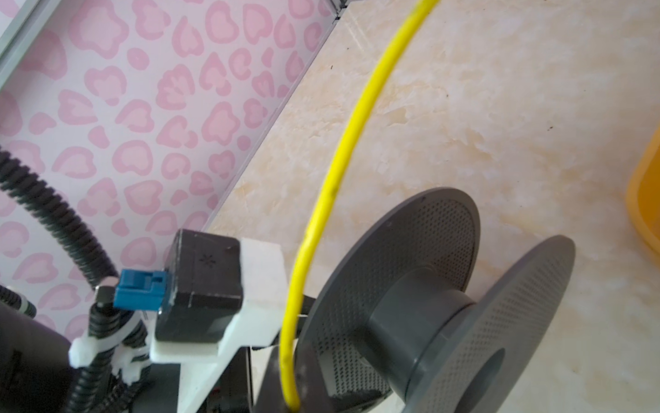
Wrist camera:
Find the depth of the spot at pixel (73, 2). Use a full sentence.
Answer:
Looking through the camera, the spot at pixel (73, 2) is about 41.8 cm away.
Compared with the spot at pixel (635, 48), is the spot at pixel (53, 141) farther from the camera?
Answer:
yes
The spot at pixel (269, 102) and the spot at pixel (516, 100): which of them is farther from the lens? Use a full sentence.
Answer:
Given the spot at pixel (269, 102) and the spot at pixel (516, 100), the farther one from the lens is the spot at pixel (269, 102).
